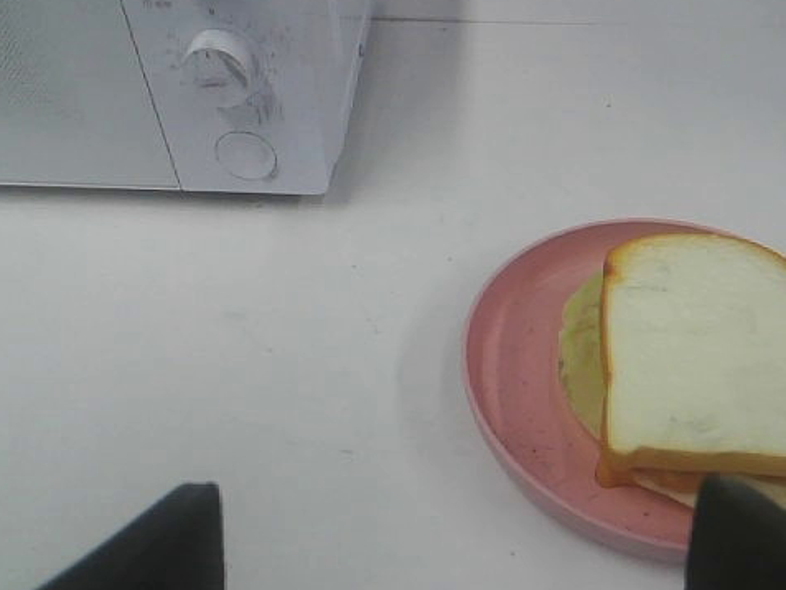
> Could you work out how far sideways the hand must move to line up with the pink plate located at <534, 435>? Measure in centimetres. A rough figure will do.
Right by 4 cm.
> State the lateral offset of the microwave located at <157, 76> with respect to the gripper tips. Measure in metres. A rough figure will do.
Left by 0.16 m.
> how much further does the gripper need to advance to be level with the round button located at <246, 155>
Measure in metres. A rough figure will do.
0.40 m.
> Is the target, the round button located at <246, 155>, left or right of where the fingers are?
Left.
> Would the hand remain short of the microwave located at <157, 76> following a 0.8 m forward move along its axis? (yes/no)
No.
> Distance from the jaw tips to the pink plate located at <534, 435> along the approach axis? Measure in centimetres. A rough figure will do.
27 cm.
